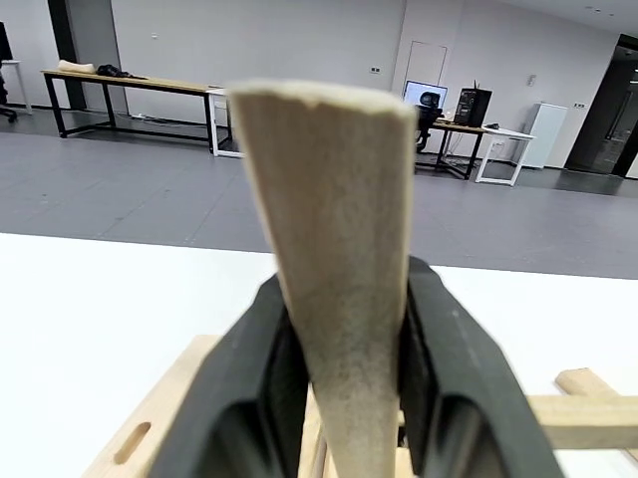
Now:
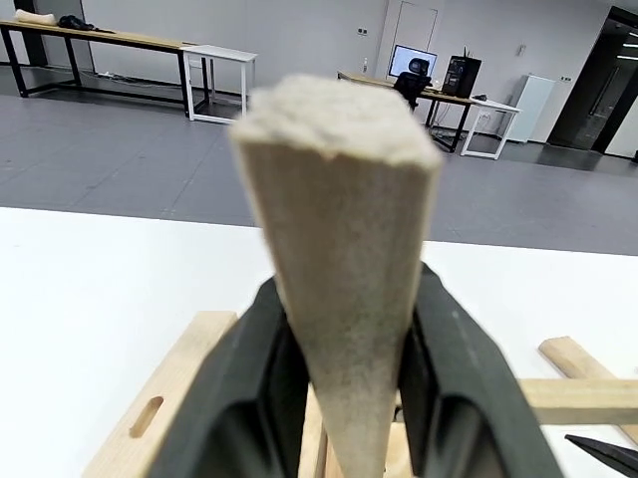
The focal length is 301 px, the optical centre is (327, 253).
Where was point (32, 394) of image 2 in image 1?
[28, 416]
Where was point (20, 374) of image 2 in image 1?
[20, 395]
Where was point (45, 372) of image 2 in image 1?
[43, 394]
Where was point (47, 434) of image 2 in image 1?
[37, 456]
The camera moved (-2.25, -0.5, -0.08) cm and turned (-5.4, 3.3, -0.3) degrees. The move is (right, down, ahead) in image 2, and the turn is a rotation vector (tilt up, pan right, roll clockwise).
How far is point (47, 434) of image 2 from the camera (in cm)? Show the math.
Same point in image 1: (37, 456)
Lens distortion: too large to triangulate
Depth by eye ≈ 22.8 cm
